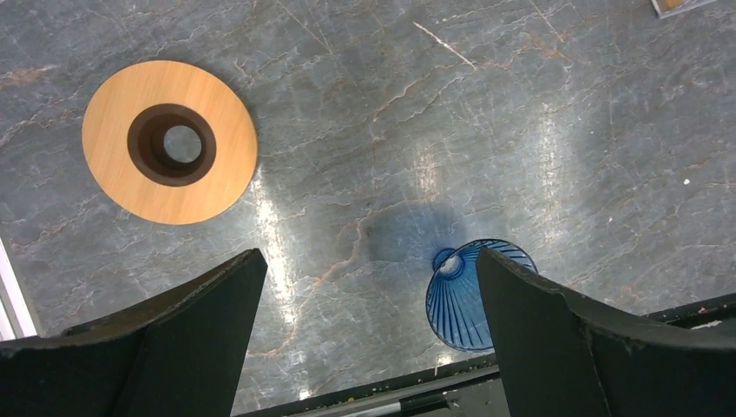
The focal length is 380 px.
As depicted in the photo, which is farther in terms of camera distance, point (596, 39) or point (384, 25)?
point (596, 39)

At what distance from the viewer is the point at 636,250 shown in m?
0.410

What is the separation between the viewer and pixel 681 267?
42.8 centimetres

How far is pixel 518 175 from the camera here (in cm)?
36.4

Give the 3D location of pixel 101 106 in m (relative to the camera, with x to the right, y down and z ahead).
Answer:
(-0.193, -0.073, 0.263)

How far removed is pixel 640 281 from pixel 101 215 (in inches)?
21.35

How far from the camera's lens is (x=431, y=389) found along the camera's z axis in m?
0.399

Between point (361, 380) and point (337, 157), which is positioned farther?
point (361, 380)

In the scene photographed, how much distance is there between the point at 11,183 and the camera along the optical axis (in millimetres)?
284

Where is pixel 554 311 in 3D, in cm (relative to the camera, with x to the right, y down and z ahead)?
(4.3, 2.4, 8.8)

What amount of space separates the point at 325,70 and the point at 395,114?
0.227ft

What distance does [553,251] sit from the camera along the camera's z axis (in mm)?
389

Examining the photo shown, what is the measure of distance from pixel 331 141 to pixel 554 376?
26.7 cm

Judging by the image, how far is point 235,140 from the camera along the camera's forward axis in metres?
0.285

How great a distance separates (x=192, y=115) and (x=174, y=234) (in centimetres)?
10.4

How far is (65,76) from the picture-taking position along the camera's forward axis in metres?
0.276

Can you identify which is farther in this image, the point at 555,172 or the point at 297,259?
the point at 555,172

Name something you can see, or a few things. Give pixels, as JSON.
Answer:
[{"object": "tan wooden ring", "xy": [169, 142]}]
